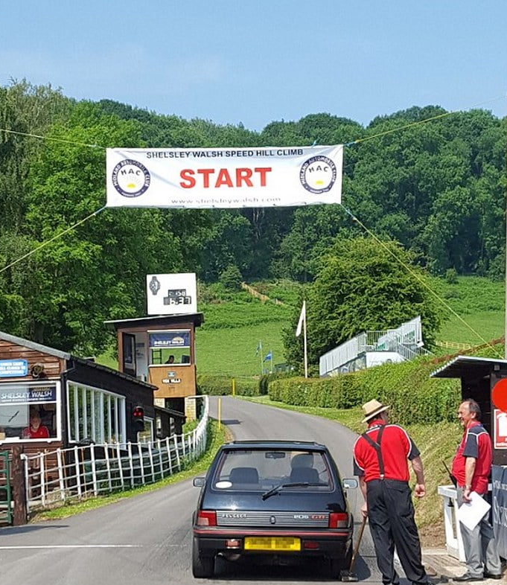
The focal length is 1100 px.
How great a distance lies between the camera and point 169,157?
20.2m

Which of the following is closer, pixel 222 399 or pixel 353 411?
pixel 353 411

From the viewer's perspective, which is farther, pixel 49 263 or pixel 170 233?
pixel 170 233

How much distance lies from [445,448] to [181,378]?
1043 inches

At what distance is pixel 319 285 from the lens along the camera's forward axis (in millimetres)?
72943

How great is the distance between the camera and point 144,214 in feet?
183

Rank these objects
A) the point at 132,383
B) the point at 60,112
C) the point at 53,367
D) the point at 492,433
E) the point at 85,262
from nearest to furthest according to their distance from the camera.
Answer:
the point at 492,433, the point at 53,367, the point at 132,383, the point at 85,262, the point at 60,112

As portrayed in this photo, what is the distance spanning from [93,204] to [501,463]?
37.1 metres

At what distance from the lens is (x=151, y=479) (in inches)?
1244

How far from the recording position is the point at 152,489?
2911 cm

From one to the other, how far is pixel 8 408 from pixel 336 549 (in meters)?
18.5

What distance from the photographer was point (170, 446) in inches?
1361

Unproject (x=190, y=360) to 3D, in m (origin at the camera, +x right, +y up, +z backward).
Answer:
(-2.84, -3.05, -49.41)

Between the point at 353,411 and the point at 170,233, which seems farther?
the point at 170,233

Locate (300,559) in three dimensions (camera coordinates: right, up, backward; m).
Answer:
(0.51, -2.90, -11.93)

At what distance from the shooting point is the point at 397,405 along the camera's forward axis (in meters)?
38.9

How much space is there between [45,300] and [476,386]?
3501 centimetres

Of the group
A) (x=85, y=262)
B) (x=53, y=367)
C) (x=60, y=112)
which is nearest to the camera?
(x=53, y=367)

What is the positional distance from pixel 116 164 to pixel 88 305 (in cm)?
3413

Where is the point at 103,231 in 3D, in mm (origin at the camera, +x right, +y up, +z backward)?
(-7380, 2992, -54425)

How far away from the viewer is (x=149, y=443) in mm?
33638

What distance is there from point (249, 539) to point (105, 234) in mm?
44299

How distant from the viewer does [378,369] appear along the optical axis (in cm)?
4933
